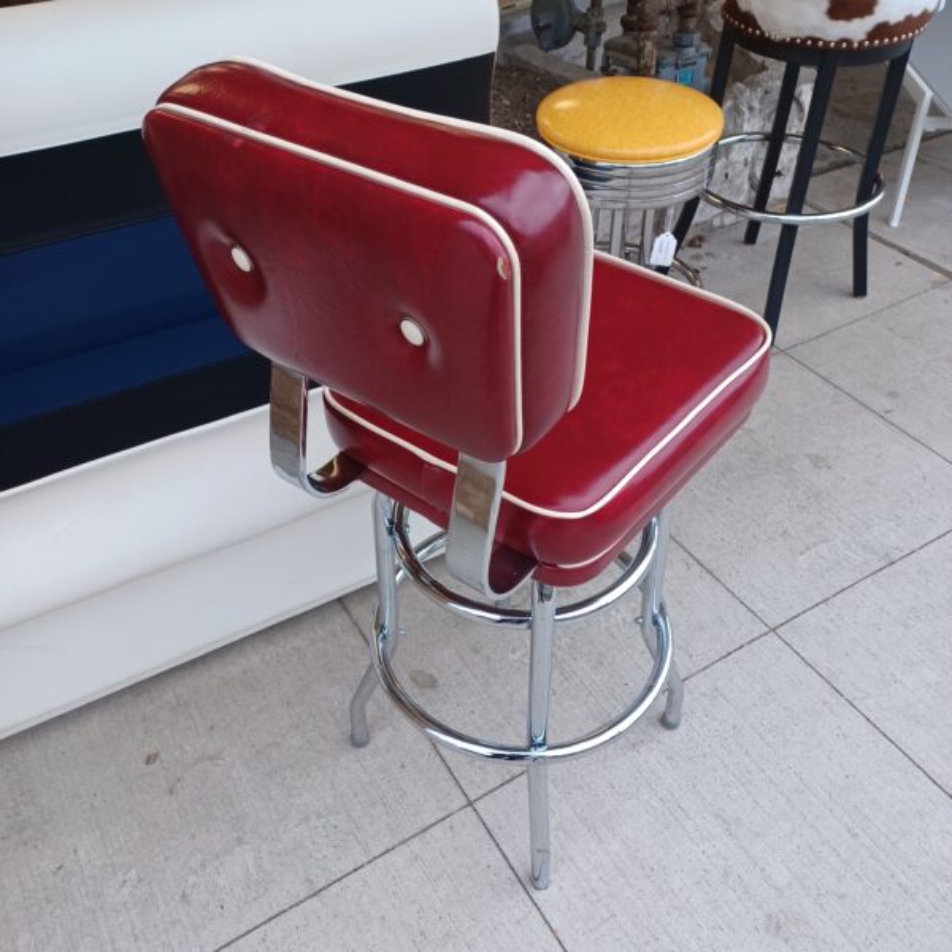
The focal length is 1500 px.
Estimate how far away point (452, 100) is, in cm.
232.1
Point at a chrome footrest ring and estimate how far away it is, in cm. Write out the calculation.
Position in the image: (521, 621)
Edges: (375, 637), (670, 665)
Size in the image = √((670 - 375)² + (665 - 637)²) = 296 px
Real size ≈ 40.1 cm
Distance = focal length × real size / size in the image = 1500 × 40.1 / 296 = 203.2 cm
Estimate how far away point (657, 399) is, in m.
1.81
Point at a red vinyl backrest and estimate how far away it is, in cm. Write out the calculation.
Position in the image: (383, 249)
Edges: (157, 107), (583, 376)
Size in the image = √((583 - 157)² + (376 - 107)²) = 504 px
Real size ≈ 48.2 cm
Distance = focal length × real size / size in the image = 1500 × 48.2 / 504 = 143.5 cm
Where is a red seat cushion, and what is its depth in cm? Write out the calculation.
Position in the image: (608, 433)
Edges: (414, 510), (767, 338)
Size in the image = √((767 - 414)² + (510 - 338)²) = 393 px
Real size ≈ 47.4 cm
Distance = focal length × real size / size in the image = 1500 × 47.4 / 393 = 180.9 cm
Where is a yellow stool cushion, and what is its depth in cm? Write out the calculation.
Position in the image: (629, 119)
Edges: (537, 118), (722, 122)
Size in the image = √((722 - 537)² + (122 - 118)²) = 185 px
Real size ≈ 30.5 cm
Distance = focal length × real size / size in the image = 1500 × 30.5 / 185 = 247.3 cm
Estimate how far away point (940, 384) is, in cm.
325.6
